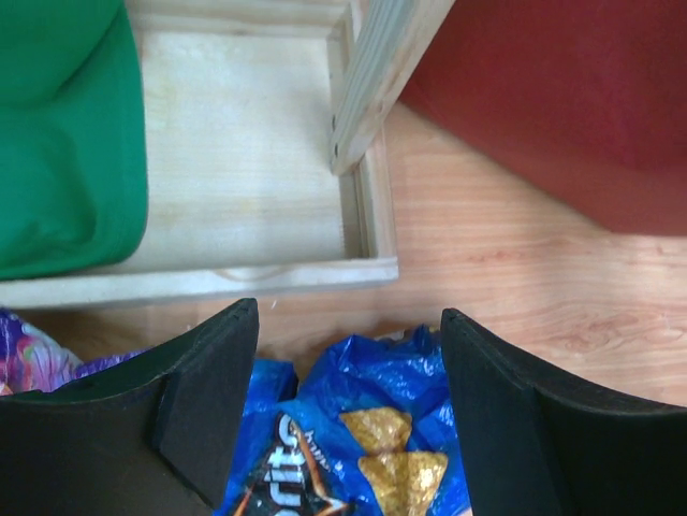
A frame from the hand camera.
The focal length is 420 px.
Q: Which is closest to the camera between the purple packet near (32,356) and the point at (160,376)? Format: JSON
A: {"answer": "point at (160,376)"}
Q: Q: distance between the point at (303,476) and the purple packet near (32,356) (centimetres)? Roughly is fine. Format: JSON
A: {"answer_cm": 18}
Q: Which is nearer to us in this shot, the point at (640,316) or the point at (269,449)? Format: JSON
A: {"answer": "point at (269,449)"}
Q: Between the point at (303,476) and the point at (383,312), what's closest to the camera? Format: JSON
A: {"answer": "point at (303,476)"}
